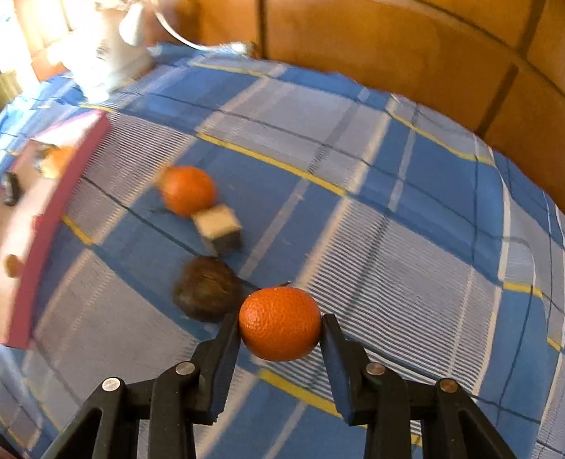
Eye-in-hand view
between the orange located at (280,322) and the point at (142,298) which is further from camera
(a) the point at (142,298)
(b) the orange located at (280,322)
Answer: (a) the point at (142,298)
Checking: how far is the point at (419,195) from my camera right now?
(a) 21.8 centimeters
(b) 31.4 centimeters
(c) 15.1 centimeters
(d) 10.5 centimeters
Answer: (a) 21.8 centimeters
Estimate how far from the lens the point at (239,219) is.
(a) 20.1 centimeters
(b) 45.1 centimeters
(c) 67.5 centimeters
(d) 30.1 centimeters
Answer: (a) 20.1 centimeters
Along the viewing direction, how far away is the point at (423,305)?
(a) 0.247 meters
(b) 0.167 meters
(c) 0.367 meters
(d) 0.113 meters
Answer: (b) 0.167 meters
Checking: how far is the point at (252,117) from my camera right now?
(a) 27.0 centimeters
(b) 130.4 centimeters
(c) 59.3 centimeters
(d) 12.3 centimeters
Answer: (a) 27.0 centimeters
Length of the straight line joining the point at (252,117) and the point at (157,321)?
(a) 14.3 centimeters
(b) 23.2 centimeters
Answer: (b) 23.2 centimeters
